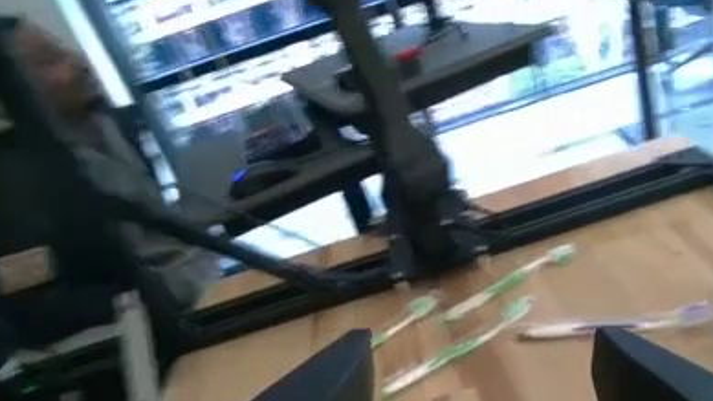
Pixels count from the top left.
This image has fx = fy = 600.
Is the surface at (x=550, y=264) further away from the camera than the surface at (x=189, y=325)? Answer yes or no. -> No.
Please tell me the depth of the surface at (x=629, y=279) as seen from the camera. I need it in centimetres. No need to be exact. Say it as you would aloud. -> Sixty centimetres.
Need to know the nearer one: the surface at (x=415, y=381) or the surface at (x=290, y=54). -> The surface at (x=415, y=381).
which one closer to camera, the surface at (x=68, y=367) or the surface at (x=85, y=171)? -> The surface at (x=85, y=171).
